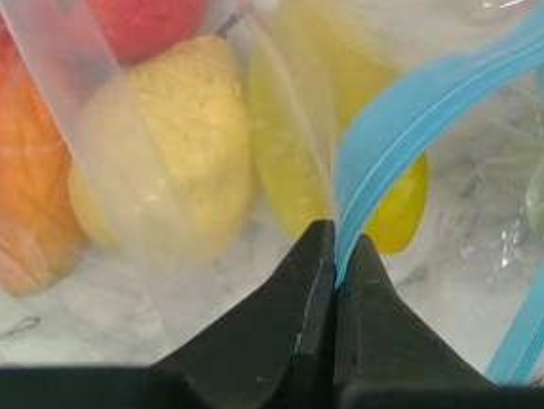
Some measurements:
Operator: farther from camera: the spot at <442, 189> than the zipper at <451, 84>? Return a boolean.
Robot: True
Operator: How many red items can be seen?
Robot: One
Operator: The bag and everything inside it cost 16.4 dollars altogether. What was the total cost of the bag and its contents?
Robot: 16.4 dollars
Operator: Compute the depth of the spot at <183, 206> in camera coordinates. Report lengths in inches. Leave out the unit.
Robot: 11.1
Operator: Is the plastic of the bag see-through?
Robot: Yes, it is.
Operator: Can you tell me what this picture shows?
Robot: A dark gripper is holding the blue edge of a clear plastic bag, with rounded red, orange and yellow items seen through the plastic on a pale, marbled surface.
